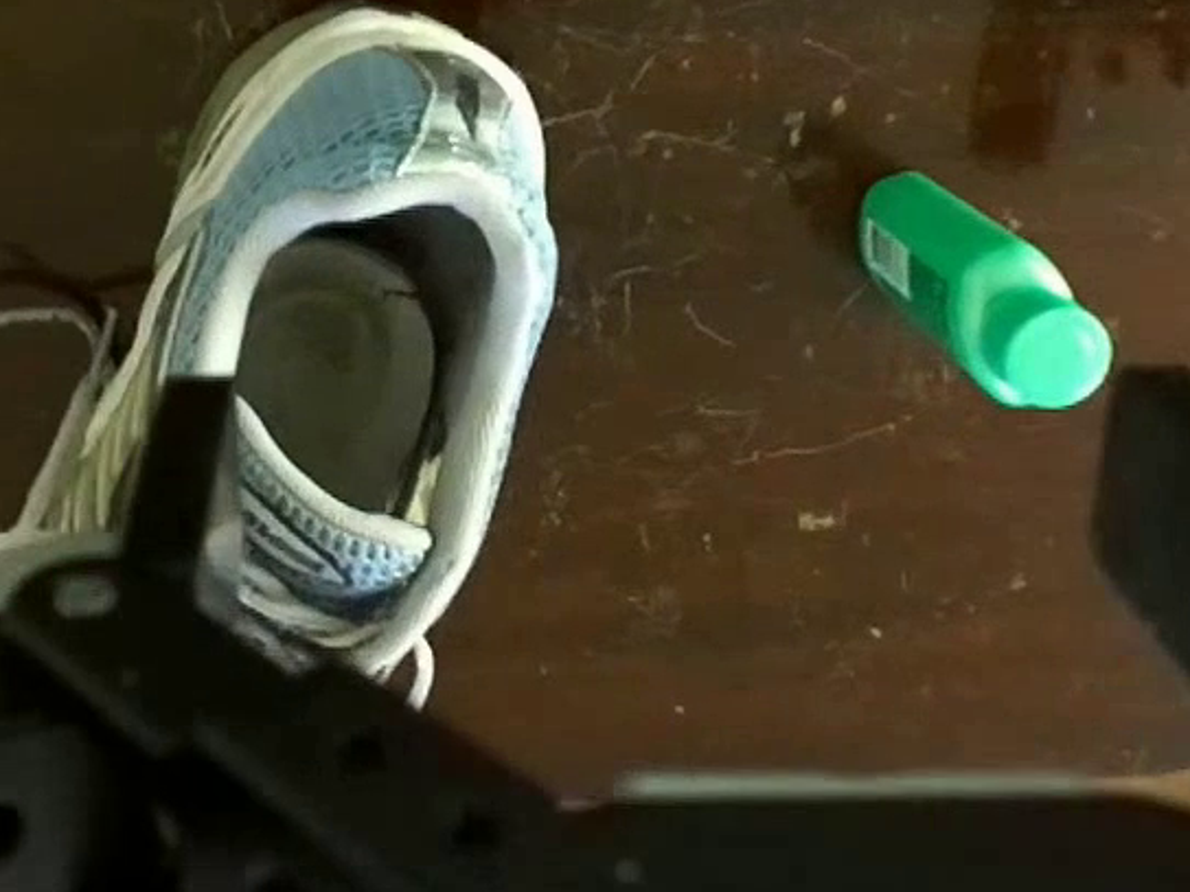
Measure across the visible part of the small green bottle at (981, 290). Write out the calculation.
Physical size ≈ 3.1 cm
Edge pixels: (932, 339), (1030, 244)
Size in the image = √((1030 - 932)² + (339 - 244)²) = 136 px
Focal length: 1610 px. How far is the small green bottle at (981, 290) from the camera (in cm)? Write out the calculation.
Depth = focal length · physical size / size in the image = 1610 · 3.1 / 136 = 36.7 cm
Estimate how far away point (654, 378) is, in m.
0.433
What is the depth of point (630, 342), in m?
0.430
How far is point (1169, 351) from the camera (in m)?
0.430
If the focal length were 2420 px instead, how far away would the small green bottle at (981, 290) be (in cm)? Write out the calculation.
Depth = focal length · physical size / size in the image = 2420 · 3.1 / 136 = 55.2 cm
